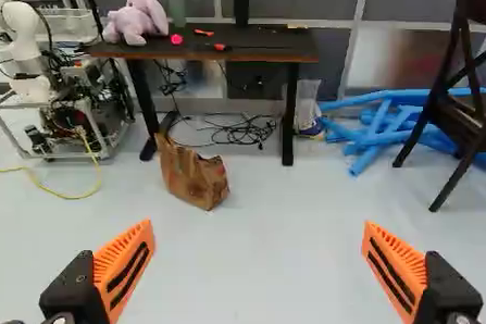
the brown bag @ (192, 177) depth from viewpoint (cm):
122.4
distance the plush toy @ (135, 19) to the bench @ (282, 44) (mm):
682
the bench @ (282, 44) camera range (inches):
49.8
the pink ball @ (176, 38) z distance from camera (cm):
123.5
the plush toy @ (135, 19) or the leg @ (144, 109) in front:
plush toy
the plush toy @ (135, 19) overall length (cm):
30.6
